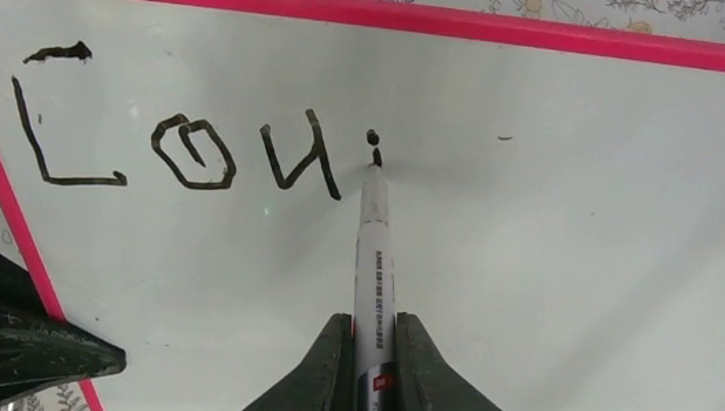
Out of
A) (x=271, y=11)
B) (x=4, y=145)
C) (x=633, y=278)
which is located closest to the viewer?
(x=271, y=11)

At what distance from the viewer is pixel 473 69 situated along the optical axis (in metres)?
0.163

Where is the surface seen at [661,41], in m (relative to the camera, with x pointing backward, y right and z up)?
(-0.157, 0.079, 0.043)

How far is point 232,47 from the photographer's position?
16.4 cm

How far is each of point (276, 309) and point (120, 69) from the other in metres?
0.106

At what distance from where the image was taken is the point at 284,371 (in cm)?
25.9

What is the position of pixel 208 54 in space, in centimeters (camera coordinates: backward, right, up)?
(-16.5, -4.2, 4.1)

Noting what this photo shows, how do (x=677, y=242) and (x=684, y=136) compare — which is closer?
(x=684, y=136)

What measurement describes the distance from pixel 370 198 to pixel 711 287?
0.137 m

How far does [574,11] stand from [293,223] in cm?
28.4

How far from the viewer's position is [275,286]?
0.735ft

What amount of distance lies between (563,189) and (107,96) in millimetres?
140

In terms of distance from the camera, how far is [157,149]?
0.613ft

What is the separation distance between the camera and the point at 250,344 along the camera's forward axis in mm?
248

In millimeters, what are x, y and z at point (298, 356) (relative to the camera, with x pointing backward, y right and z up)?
(-252, -27, -65)

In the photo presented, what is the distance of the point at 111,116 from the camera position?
180 mm

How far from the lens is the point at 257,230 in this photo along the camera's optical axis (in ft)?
0.675

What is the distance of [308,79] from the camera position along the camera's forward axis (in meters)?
0.168

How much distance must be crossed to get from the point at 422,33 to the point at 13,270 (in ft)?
0.632

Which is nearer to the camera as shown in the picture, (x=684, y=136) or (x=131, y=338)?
(x=684, y=136)

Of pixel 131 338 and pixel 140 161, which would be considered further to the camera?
pixel 131 338

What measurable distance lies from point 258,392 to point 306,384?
0.190m

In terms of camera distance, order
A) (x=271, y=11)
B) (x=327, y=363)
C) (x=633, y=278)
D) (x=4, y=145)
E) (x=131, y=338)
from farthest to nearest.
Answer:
(x=131, y=338) > (x=633, y=278) > (x=4, y=145) > (x=271, y=11) > (x=327, y=363)
